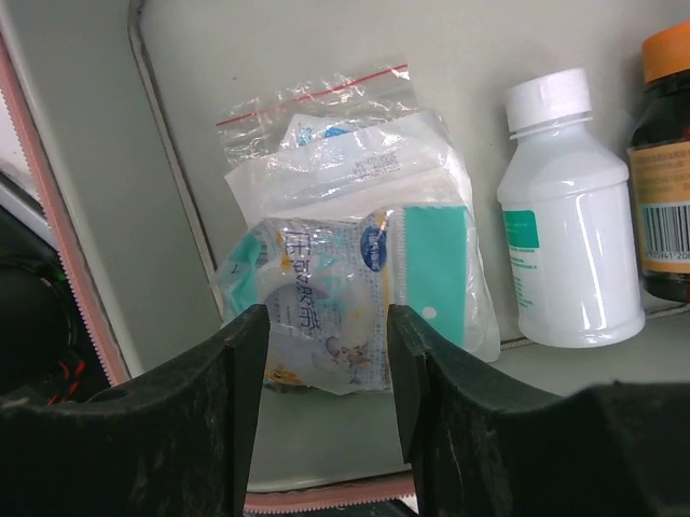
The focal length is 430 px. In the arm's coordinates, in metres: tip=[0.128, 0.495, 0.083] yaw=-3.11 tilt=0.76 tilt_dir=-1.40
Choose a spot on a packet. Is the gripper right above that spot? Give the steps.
Packet: at (323, 269)
Where the gripper would land: (330, 307)
Gap right in the picture ≈ -0.002 m
Gap up in the picture ≈ 0.015 m
Picture right, in the arm's axes = (cos(yaw), sin(yaw)) = (cos(-3.11), sin(-3.11)) = (-1.000, -0.032)
Picture up, in the arm's axes = (-sin(yaw), cos(yaw)) = (0.032, -1.000)
Move = gap right × picture right + gap up × picture up = -0.002 × (-1.000, -0.032) + 0.015 × (0.032, -1.000) = (0.002, -0.015) m
New position = tip + move = (0.128, 0.495) + (0.002, -0.015) = (0.130, 0.480) m
Distance to move = √(0.002² + (-0.015)²) = 0.015 m
Lined up (within 0.02 m)? 0.015 < 0.02, so yes
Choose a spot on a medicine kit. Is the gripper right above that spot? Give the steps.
Medicine kit: at (539, 65)
Where the gripper would land: (330, 307)
Gap right in the picture ≈ 0.083 m
Gap up in the picture ≈ 0.096 m
Picture right, in the arm's axes = (cos(yaw), sin(yaw)) = (cos(-3.11), sin(-3.11)) = (-1.000, -0.032)
Picture up, in the arm's axes = (-sin(yaw), cos(yaw)) = (0.032, -1.000)
Move = gap right × picture right + gap up × picture up = 0.083 × (-1.000, -0.032) + 0.096 × (0.032, -1.000) = (-0.080, -0.099) m
New position = tip + move = (0.128, 0.495) + (-0.080, -0.099) = (0.048, 0.396) m
Distance to move = √((-0.080)² + (-0.099)²) = 0.127 m
Lined up (within 0.02 m)? 0.127 ≥ 0.02, so no
